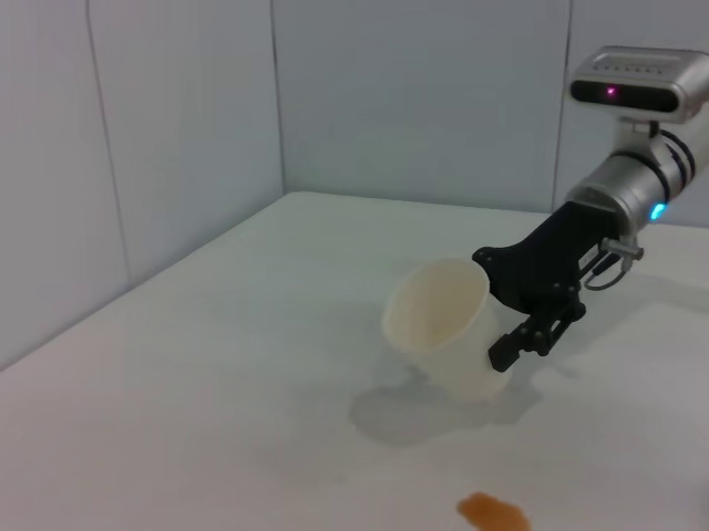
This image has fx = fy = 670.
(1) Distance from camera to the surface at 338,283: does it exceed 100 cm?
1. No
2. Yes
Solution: 1.
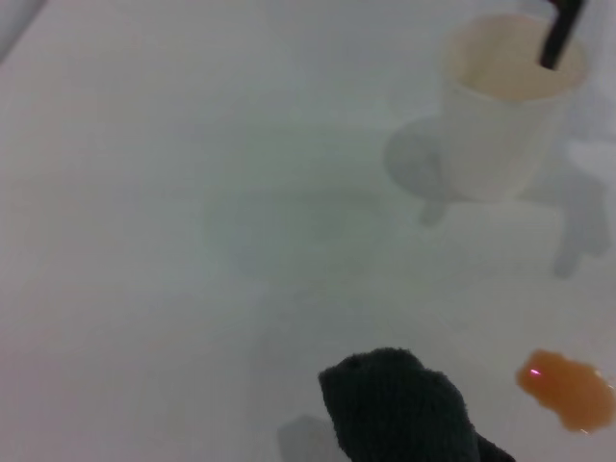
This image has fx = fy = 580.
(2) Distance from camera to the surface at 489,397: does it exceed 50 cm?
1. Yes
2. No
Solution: 2.
